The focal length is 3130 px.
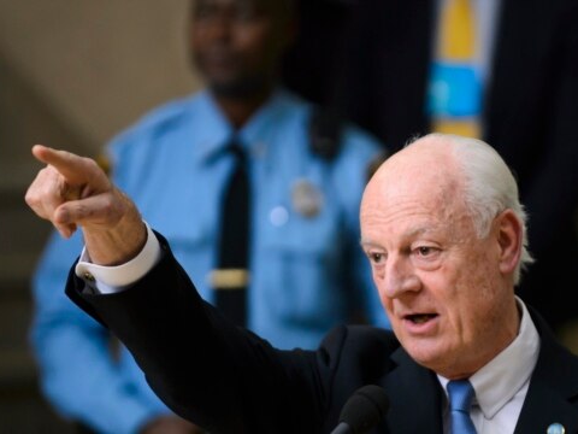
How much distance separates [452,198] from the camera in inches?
179

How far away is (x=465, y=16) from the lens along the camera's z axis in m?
8.13

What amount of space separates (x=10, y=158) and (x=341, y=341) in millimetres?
5745

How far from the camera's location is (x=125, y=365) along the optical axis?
730 centimetres

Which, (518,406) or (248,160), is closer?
(518,406)

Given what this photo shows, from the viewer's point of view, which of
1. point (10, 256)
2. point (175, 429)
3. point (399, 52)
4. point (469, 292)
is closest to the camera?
point (469, 292)

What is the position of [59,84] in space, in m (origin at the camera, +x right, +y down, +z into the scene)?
(-0.77, -0.44, 10.56)

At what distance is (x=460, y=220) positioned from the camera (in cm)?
456

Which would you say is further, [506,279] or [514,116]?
[514,116]

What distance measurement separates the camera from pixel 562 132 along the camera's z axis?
26.3 ft

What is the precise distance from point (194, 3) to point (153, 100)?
8.13 ft

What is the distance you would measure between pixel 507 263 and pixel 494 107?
131 inches

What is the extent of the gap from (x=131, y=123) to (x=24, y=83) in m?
0.45

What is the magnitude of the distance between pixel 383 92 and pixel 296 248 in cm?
105

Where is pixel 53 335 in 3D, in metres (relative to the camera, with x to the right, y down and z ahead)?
(-0.56, 0.28, 7.39)

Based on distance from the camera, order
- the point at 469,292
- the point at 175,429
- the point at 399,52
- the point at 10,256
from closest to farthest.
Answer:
the point at 469,292
the point at 175,429
the point at 399,52
the point at 10,256

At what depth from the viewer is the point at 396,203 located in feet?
14.9

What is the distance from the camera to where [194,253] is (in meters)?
7.27

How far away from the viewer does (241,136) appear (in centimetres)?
761

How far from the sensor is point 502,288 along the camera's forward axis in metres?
4.72

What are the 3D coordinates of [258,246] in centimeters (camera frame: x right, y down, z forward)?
(-7, 7, 732)

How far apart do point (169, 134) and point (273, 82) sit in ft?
1.16

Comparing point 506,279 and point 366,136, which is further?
point 366,136
